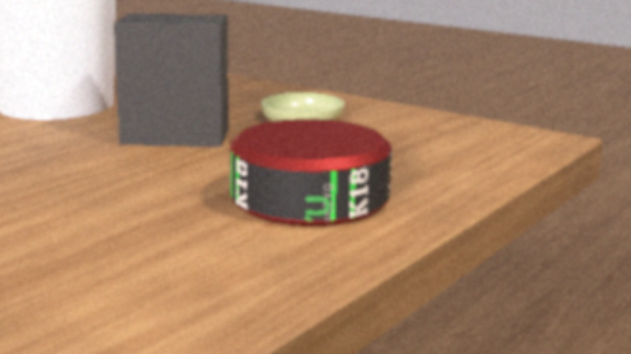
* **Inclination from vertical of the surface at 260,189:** 0°
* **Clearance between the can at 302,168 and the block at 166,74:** 6.9 cm
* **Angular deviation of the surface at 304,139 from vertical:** 90°
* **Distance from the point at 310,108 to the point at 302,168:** 23.0 cm
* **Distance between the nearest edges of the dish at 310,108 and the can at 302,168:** 9.7 cm
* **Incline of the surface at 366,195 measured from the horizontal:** 90°
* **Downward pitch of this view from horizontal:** 19°
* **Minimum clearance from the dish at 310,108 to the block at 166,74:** 3.0 cm
